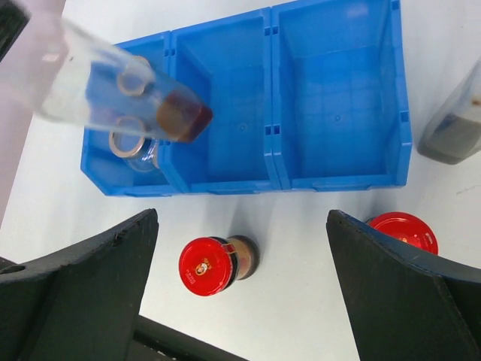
1. Determine the left-right offset of the red-lidded jar at (213, 262) from the fingertips. Answer in centimetres. Reply in plain English.
3.4 centimeters to the left to line up with the red-lidded jar at (213, 262).
2. Which direction, left or right, aligns the end effector with the blue plastic tray at (301, 80)? Tell me briefly.
Looks like right.
3. Please estimate how far the blue plastic tray at (301, 80) lies ahead of the gripper tips along its pointing axis. Answer in centimetres. Tell me briefly.
Approximately 34.0 centimeters.
4. Camera-to-red-lidded jar at (213, 262) range, in centimetres? Tell me briefly.
Around 33.2 centimeters.
